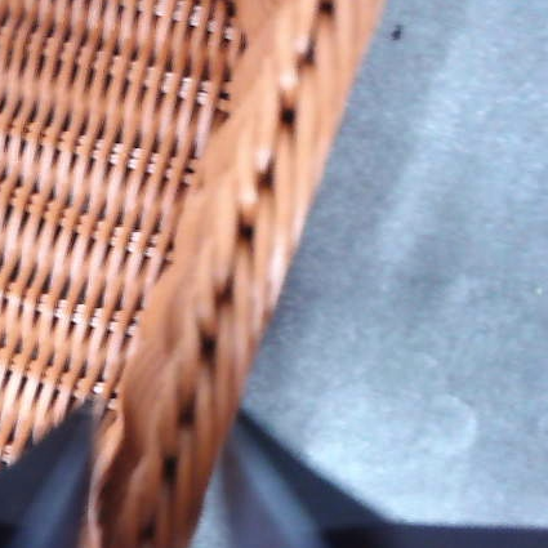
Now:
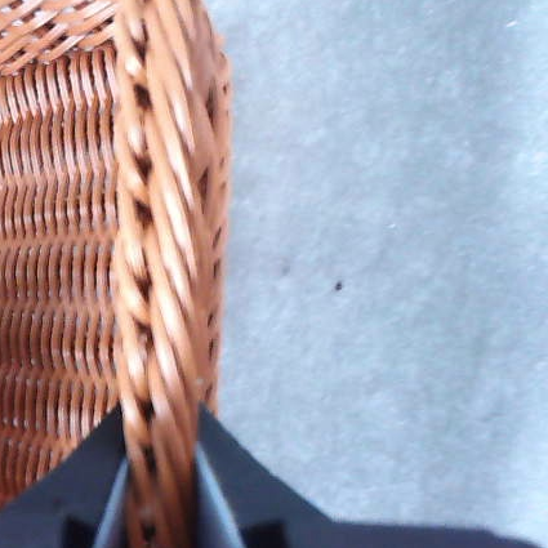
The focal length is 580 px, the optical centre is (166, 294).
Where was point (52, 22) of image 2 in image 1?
out of view
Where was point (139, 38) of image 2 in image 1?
moved
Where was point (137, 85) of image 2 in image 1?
moved
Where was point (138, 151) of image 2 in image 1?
moved
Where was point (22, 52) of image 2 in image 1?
out of view
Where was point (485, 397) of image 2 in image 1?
out of view
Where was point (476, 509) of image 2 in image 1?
out of view
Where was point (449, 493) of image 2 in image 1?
out of view
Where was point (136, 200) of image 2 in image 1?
moved
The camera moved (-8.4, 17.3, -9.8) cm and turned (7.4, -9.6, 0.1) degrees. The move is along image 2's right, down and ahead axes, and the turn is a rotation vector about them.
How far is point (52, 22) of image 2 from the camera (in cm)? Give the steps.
Match in image 1: out of view, so can't triangulate
Estimated depth ≈ 20.2 cm
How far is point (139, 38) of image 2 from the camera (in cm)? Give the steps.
Match in image 1: it moved, so can't triangulate
Estimated depth ≈ 10.2 cm
